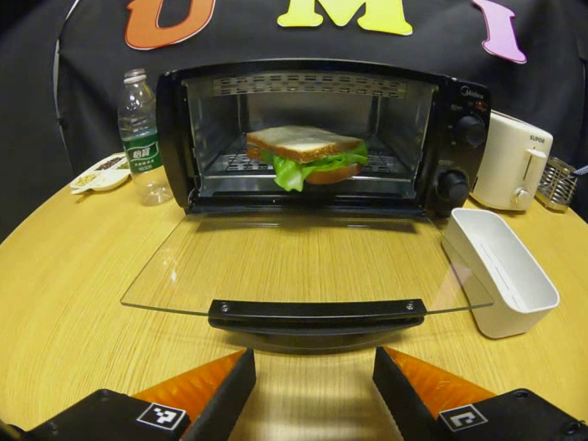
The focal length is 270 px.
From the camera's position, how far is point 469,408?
0.180 feet

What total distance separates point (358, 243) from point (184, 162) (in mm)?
206

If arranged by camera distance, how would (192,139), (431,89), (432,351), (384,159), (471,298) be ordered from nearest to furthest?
(432,351) < (471,298) < (431,89) < (192,139) < (384,159)

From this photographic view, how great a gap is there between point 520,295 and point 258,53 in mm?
705

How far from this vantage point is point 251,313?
0.471 ft

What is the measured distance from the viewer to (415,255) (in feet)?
0.797

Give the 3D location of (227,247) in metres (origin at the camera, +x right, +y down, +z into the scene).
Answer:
(-0.068, 0.030, 0.264)

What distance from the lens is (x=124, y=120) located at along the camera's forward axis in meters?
0.265

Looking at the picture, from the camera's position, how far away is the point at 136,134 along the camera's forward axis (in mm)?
277

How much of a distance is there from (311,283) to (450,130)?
21.3cm

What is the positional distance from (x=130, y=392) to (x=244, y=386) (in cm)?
10.2

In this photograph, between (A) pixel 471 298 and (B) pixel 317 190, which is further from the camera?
(B) pixel 317 190

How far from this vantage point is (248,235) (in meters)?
0.278

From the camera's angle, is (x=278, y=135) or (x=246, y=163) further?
(x=246, y=163)

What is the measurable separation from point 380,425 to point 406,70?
0.317m

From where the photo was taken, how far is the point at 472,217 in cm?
24.3

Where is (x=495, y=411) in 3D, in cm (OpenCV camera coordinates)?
(6.8, 7.3, 4.7)

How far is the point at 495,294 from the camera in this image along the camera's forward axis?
0.477 feet

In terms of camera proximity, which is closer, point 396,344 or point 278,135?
point 396,344

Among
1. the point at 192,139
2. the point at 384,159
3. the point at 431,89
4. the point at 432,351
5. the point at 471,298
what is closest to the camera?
the point at 432,351

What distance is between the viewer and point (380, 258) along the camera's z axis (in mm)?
242

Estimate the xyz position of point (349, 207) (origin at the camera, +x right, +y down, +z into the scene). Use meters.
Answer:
(0.058, -0.016, 0.277)

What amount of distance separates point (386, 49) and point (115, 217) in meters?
0.687
